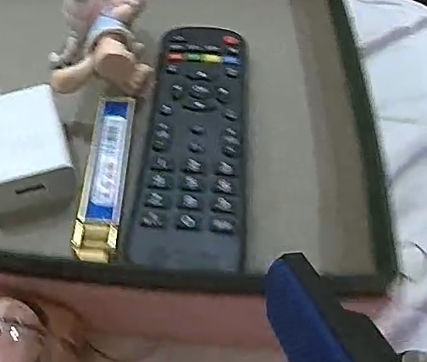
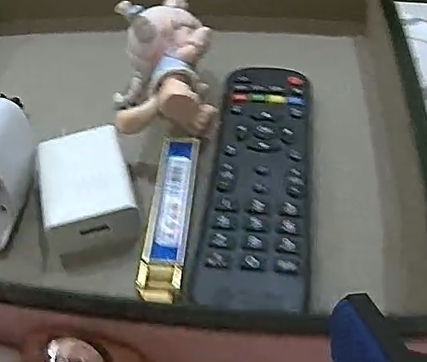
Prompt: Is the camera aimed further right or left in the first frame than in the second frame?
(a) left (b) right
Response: b

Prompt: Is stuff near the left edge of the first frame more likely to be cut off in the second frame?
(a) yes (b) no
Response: b

